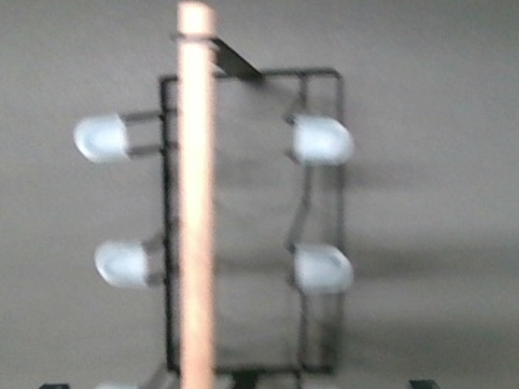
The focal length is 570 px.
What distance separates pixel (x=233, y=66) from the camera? Around 15.4 inches.
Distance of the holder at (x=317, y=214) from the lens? Roughly 16.7 inches.
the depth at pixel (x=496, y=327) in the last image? Looks like 16.4 inches.
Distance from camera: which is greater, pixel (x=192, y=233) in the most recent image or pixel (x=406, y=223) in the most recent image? The farther one is pixel (x=406, y=223) in the most recent image.
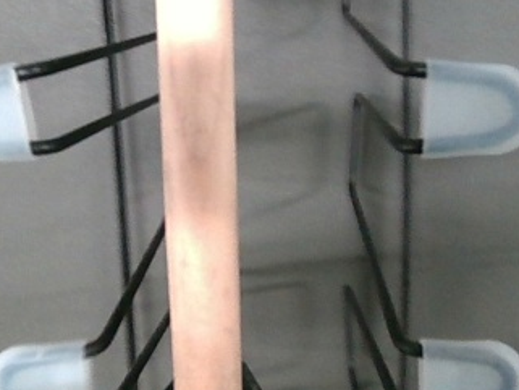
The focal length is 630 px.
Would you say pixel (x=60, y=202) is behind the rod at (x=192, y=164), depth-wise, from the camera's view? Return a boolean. true
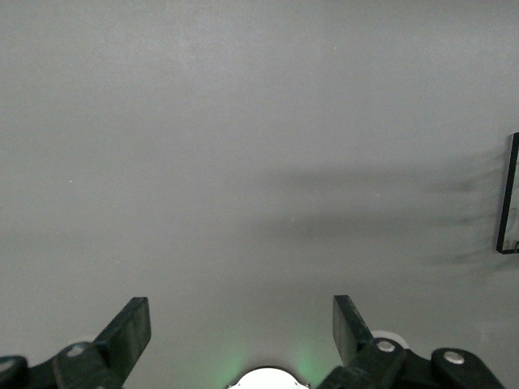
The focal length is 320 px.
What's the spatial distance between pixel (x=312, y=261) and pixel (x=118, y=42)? I'd say 19.5 inches.
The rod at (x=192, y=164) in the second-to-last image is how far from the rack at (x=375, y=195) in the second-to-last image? Around 7.5 inches, point to point.
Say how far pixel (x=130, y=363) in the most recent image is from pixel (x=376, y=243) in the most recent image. The distance is about 20.9 inches.
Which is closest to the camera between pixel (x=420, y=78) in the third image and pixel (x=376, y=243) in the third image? Pixel (x=420, y=78) in the third image, I think.
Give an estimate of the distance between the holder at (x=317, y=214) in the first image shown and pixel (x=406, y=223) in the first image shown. 2.6 inches or so.
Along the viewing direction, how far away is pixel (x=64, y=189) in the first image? 17.6 inches or so.
